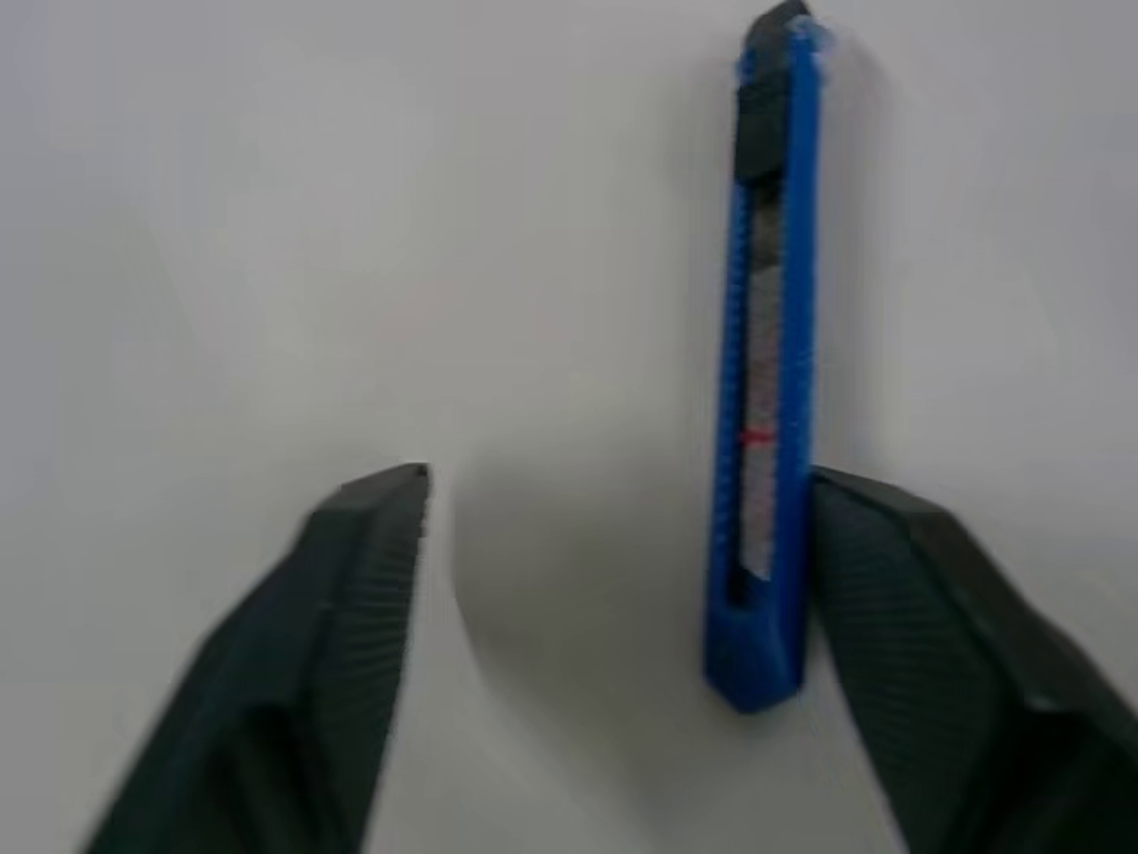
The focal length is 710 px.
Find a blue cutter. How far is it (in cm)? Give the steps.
Location: (765, 358)
Opposite edges: (720, 354), (813, 358)
Size in the image = sqrt((813 - 720)^2 + (358 - 354)^2) = 93 px
Physical size: about 1.3 cm
Depth = focal length * physical size / size in the image = 710 * 1.3 / 93 = 9.9 cm
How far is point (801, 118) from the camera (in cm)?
9.4
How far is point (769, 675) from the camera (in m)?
0.09
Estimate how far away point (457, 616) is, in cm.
10.5
